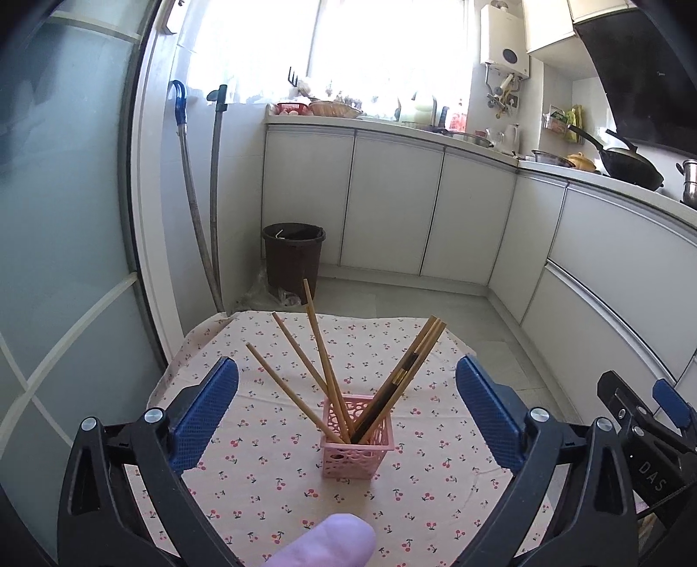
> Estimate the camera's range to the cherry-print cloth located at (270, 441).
32.4 cm
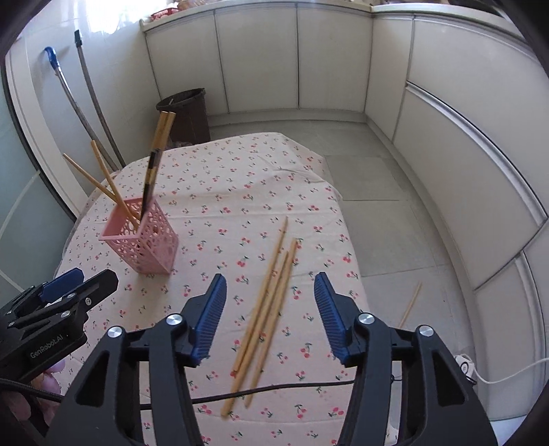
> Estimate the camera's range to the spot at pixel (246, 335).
23.0 cm
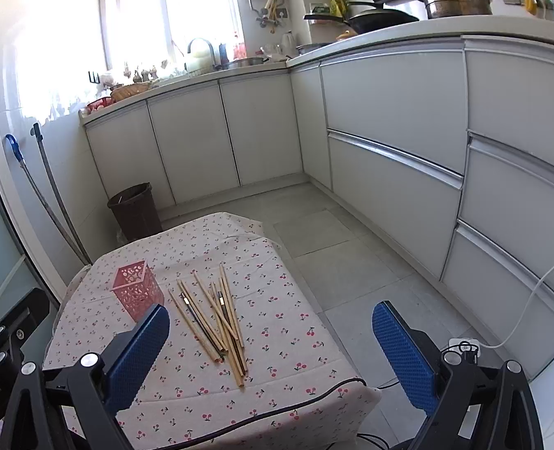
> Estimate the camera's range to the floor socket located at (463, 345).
47.3 cm
